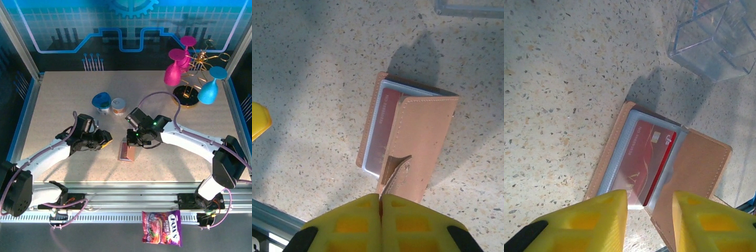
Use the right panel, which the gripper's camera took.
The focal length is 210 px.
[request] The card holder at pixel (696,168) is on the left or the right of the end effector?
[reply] right
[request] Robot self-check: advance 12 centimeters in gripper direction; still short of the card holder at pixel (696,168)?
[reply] nope
